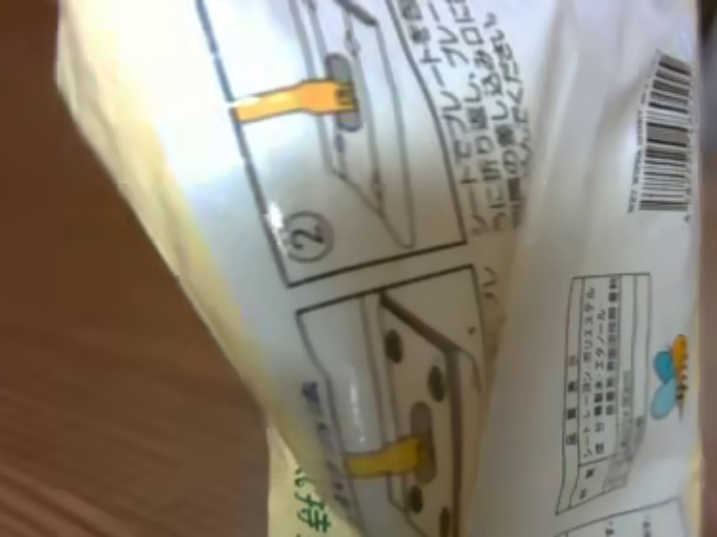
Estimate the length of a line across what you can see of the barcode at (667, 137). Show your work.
Real size: about 3.3 cm
Edge pixels: (664, 208), (672, 57)
Size in the image = sqrt((672 - 664)^2 + (208 - 57)^2) = 151 px
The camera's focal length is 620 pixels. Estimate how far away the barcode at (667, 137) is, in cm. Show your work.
Distance from the camera = focal length * real size / size in the image = 620 * 3.3 / 151 = 13.5 cm
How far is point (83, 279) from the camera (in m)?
0.25
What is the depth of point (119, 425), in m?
0.24
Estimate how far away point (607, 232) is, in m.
0.13
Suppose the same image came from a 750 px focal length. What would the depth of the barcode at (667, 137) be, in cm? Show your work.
Distance from the camera = focal length * real size / size in the image = 750 * 3.3 / 151 = 16.4 cm
